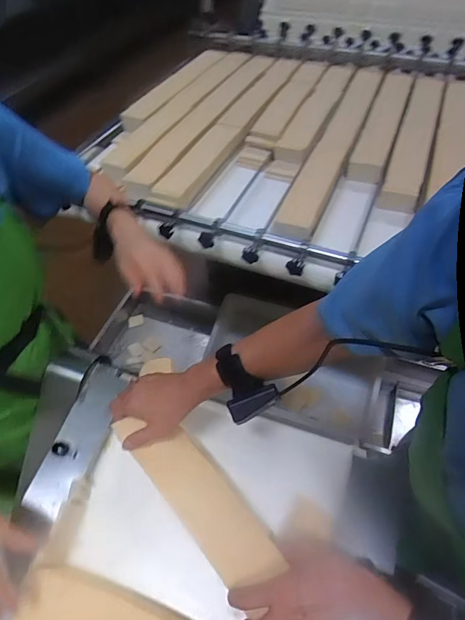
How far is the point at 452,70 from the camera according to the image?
1.328m

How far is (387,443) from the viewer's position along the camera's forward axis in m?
1.479

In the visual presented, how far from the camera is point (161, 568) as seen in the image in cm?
57.3

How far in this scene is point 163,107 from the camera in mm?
1236

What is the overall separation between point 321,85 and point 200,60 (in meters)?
0.436

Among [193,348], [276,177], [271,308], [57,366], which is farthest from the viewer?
[193,348]

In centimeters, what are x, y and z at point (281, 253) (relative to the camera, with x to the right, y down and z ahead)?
(10.1, -11.6, 83.0)

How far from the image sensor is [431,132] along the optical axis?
1.045 meters

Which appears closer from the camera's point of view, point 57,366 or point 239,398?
point 239,398

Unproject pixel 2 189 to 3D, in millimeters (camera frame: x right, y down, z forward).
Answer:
(-337, -177, 593)

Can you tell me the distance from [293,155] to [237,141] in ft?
0.519

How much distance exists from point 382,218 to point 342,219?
0.087 m

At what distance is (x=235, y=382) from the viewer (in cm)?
54.2

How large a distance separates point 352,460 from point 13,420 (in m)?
0.571

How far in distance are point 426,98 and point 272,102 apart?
1.417 ft

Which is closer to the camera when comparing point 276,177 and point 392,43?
point 276,177

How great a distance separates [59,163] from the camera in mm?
689

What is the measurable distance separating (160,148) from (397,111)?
66.4 cm

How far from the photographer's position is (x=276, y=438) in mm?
649

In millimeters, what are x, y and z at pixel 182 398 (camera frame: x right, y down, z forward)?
(-69, 121, 554)

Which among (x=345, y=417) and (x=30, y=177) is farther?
(x=345, y=417)

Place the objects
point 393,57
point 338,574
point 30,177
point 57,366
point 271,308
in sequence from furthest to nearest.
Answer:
point 271,308 > point 393,57 > point 57,366 > point 30,177 > point 338,574

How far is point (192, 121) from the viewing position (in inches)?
44.61
